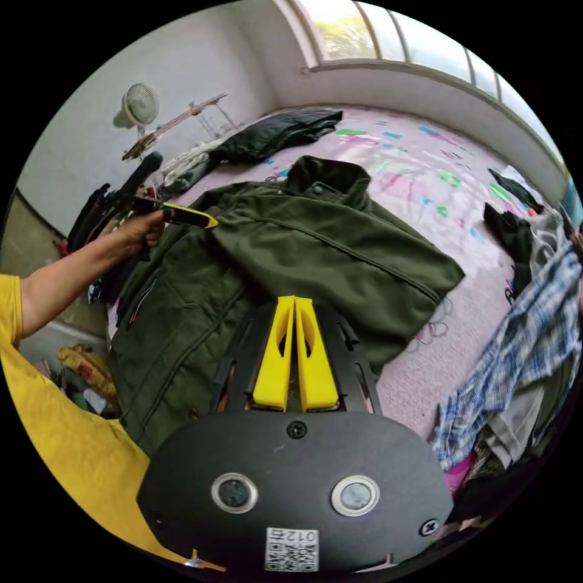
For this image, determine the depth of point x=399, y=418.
15.5 cm.

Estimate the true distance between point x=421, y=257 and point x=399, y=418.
21.0 cm.

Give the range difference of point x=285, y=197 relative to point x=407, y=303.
11.3 cm.

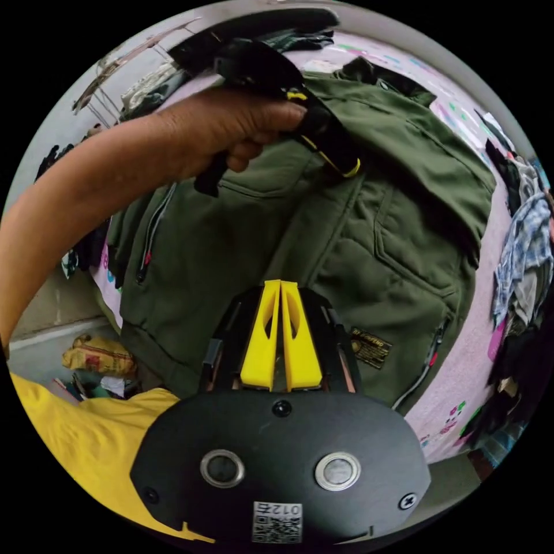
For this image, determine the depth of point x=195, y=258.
17.8 cm.

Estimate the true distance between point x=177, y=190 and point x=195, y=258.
10.7 cm.

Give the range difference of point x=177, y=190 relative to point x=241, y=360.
11.2 cm.

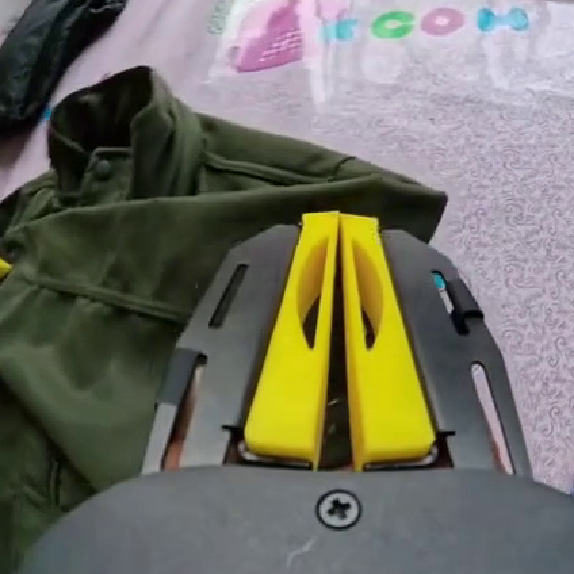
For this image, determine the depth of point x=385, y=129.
22.9 cm.

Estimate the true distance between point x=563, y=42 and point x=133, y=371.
36.4 cm.

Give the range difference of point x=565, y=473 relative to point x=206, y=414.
7.6 cm.

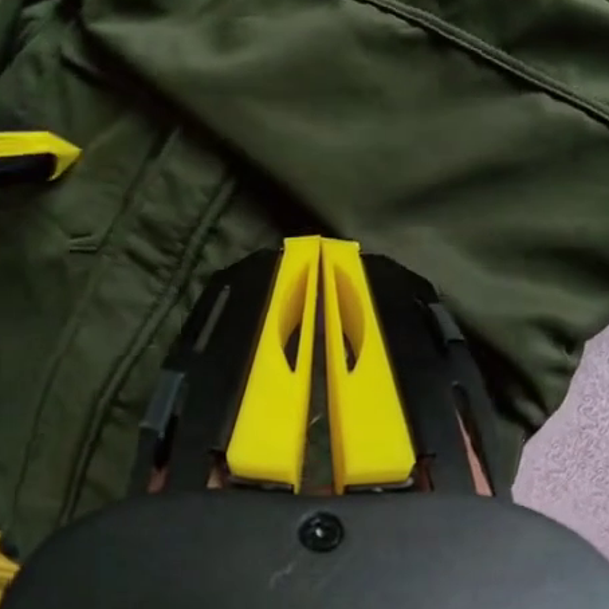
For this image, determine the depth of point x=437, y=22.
14.7 cm.

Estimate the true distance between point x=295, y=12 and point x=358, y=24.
3.8 cm.

